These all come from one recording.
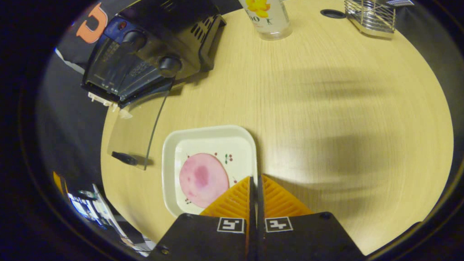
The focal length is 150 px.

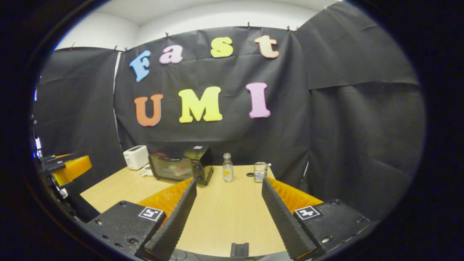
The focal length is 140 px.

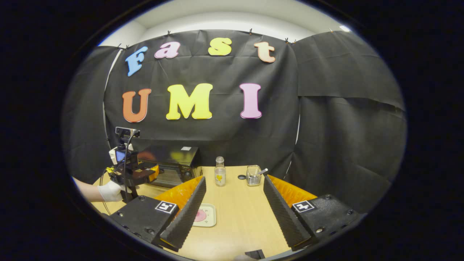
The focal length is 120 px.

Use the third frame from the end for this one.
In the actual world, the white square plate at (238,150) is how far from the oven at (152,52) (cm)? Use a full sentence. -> In the real scene, the white square plate at (238,150) and the oven at (152,52) are separated by 19.6 cm, point to point.
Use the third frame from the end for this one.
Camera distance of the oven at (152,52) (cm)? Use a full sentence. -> The picture puts the oven at (152,52) at a depth of 15.7 cm.
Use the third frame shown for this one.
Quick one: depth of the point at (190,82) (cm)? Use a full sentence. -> The distance from the camera to the point at (190,82) is 77.4 cm.
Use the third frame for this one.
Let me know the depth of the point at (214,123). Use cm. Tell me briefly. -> The point at (214,123) is at a depth of 86.1 cm.
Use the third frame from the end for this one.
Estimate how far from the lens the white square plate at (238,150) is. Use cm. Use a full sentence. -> Seen from the camera, the white square plate at (238,150) lies at a depth of 17.4 cm.
